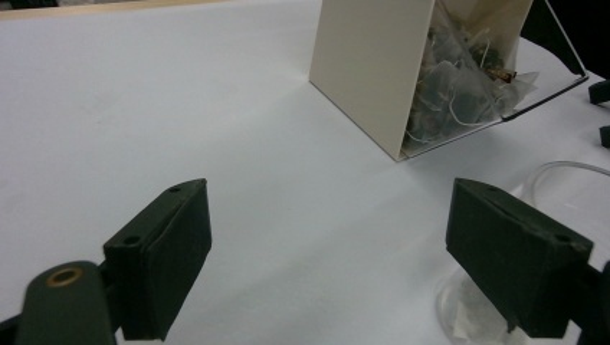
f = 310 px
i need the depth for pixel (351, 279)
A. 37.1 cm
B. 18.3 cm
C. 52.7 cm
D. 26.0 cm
B
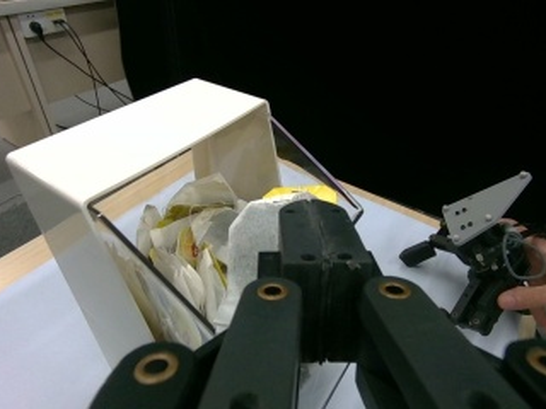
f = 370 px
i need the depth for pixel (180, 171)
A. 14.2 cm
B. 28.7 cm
B
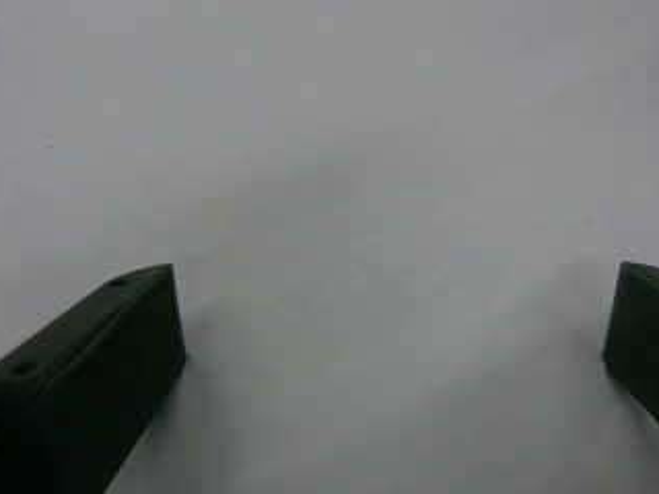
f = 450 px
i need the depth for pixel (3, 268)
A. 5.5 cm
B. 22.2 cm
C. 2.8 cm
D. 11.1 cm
D
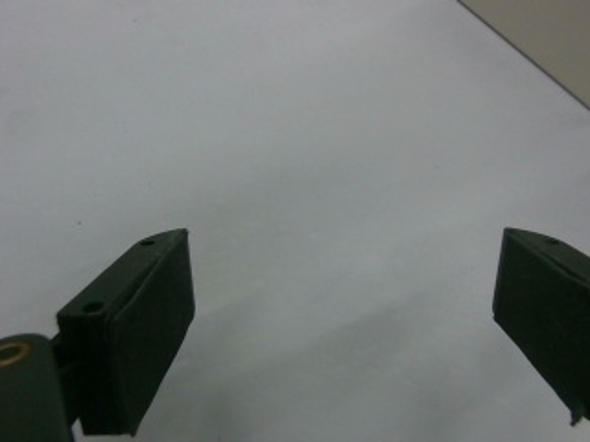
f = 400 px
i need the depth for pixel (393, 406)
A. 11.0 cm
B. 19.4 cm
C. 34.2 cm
A
